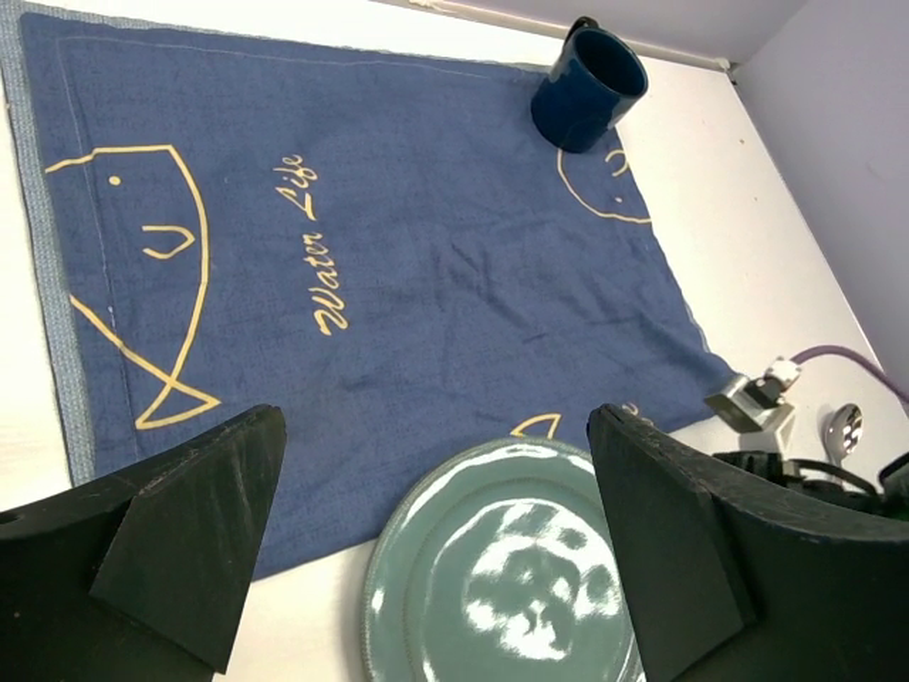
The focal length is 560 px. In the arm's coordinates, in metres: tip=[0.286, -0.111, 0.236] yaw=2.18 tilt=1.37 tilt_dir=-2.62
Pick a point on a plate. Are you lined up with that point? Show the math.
Plate: at (493, 574)
Going straight down, the gripper lands at: (300, 529)
Gap right in the image ≈ 0.130 m
Gap up in the image ≈ -0.021 m
Image right, in the arm's axes = (cos(yaw), sin(yaw)) = (cos(2.18), sin(2.18)) = (-0.572, 0.820)
Image up, in the arm's axes = (-sin(yaw), cos(yaw)) = (-0.820, -0.572)
Move = gap right · image right + gap up · image up = 0.130 · (-0.572, 0.820) + (-0.021) · (-0.820, -0.572) = (-0.057, 0.119) m
New position = tip + move = (0.286, -0.111) + (-0.057, 0.119) = (0.229, 0.008) m
Length of the move = √((-0.057)² + 0.119²) = 0.132 m
Lined up (within 0.02 m)? 0.132 ≥ 0.02, so no
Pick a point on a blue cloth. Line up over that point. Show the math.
Blue cloth: at (345, 237)
Going straight down, the gripper lands at: (300, 529)
Gap right in the image ≈ 0.007 m
Gap up in the image ≈ 0.207 m
Image right, in the arm's axes = (cos(yaw), sin(yaw)) = (cos(2.18), sin(2.18)) = (-0.572, 0.820)
Image up, in the arm's axes = (-sin(yaw), cos(yaw)) = (-0.820, -0.572)
Move = gap right · image right + gap up · image up = 0.007 · (-0.572, 0.820) + 0.207 · (-0.820, -0.572) = (-0.174, -0.113) m
New position = tip + move = (0.286, -0.111) + (-0.174, -0.113) = (0.112, -0.224) m
Length of the move = √((-0.174)² + (-0.113)²) = 0.207 m
Lined up to begin with (within 0.02 m)? 0.207 ≥ 0.02, so no
